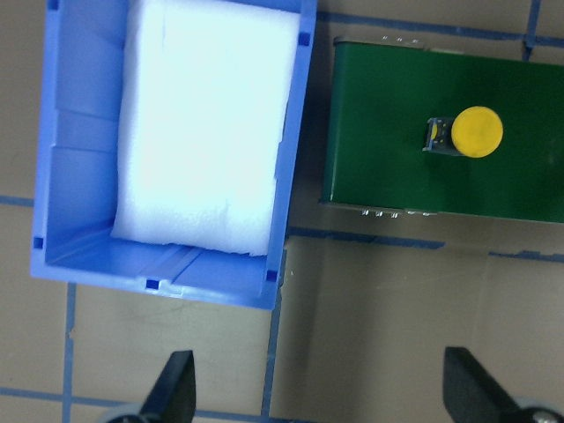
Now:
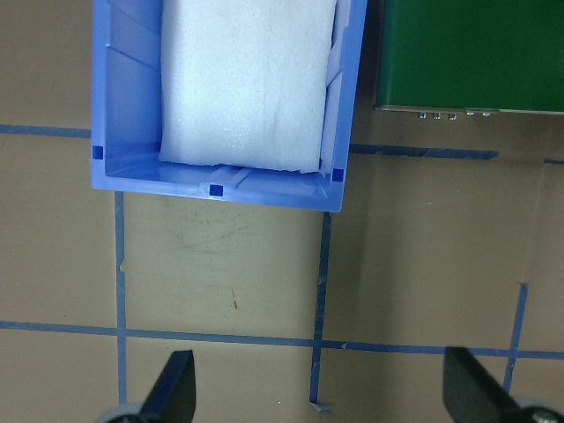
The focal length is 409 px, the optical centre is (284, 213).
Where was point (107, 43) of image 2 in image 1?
[53, 143]
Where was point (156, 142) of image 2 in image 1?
[109, 218]
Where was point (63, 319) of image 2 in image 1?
[9, 383]
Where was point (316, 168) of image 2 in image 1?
[265, 252]
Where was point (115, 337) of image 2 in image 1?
[60, 403]
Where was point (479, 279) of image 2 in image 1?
[425, 364]
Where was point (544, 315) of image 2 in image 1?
hidden
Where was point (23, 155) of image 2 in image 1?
out of view
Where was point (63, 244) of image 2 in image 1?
[14, 309]
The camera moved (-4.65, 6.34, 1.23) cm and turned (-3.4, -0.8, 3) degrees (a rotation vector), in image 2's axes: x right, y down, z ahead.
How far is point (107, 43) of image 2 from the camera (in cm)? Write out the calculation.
Same point in image 1: (53, 143)
Lens distortion: small
With the camera's turn undone = (53, 143) rotated by (3.4, 0.8, -3) degrees = (54, 131)
Shift in y = 131 − 43 = 88 px
Pixels from centre = 131 − 213 = -82 px
Depth = (focal length × move down − pixels from centre × move ahead) ÷ shift = (409 × 6.34 − (-82) × 1.23) ÷ 88 = (2593.06 − (-100.86)) ÷ 88 = 2693.92 ÷ 88 = 30.6 cm
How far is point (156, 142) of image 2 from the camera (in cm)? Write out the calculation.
Same point in image 1: (109, 218)
Lens distortion: small
With the camera's turn undone = (109, 218) rotated by (3.4, 0.8, -3) degrees = (116, 203)
Shift in y = 203 − 142 = 61 px
Pixels from centre = 203 − 213 = -10 px
Depth = (focal length × move down − pixels from centre × move ahead) ÷ shift = (409 × 6.34 − (-10) × 1.23) ÷ 61 = (2593.06 − (-12.3)) ÷ 61 = 2605.36 ÷ 61 = 42.7 cm
